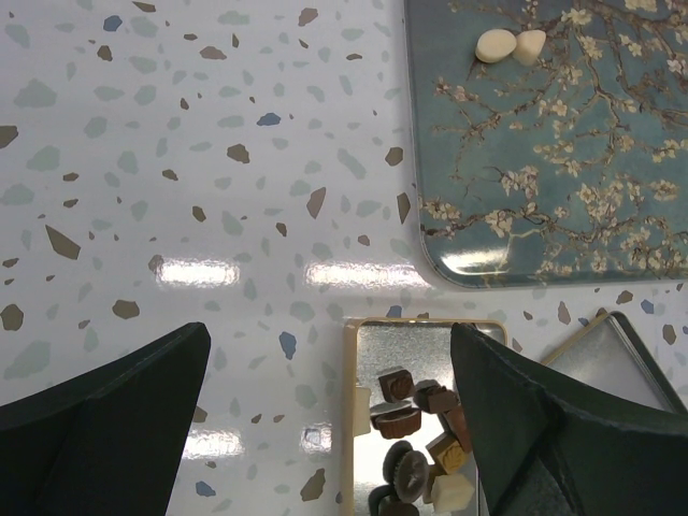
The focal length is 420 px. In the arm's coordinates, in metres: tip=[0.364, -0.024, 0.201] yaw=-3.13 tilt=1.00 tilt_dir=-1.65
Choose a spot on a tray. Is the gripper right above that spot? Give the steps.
Tray: at (553, 177)
Where the gripper would land: (301, 329)
Gap right in the picture ≈ 0.223 m
Gap up in the picture ≈ 0.136 m
Picture right, in the arm's axes = (cos(yaw), sin(yaw)) = (cos(-3.13), sin(-3.13)) = (-1.000, -0.012)
Picture up, in the arm's axes = (-sin(yaw), cos(yaw)) = (0.012, -1.000)
Move = gap right × picture right + gap up × picture up = 0.223 × (-1.000, -0.012) + 0.136 × (0.012, -1.000) = (-0.221, -0.139) m
Target = tip + move = (0.364, -0.024) + (-0.221, -0.139) = (0.143, -0.163) m
Length of the move = √((-0.221)² + (-0.139)²) = 0.261 m
Lined up (within 0.02 m)? 0.261 ≥ 0.02, so no
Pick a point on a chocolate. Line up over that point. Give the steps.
Chocolate: at (398, 384)
Where the gripper would land: (301, 329)
Gap right in the picture ≈ 0.073 m
Gap up in the picture ≈ -0.041 m
Picture right, in the arm's axes = (cos(yaw), sin(yaw)) = (cos(-3.13), sin(-3.13)) = (-1.000, -0.012)
Picture up, in the arm's axes = (-sin(yaw), cos(yaw)) = (0.012, -1.000)
Move = gap right × picture right + gap up × picture up = 0.073 × (-1.000, -0.012) + (-0.041) × (0.012, -1.000) = (-0.073, 0.040) m
Target = tip + move = (0.364, -0.024) + (-0.073, 0.040) = (0.291, 0.016) m
Length of the move = √((-0.073)² + 0.040²) = 0.083 m
Lined up before moving (within 0.02 m)? 0.083 ≥ 0.02, so no
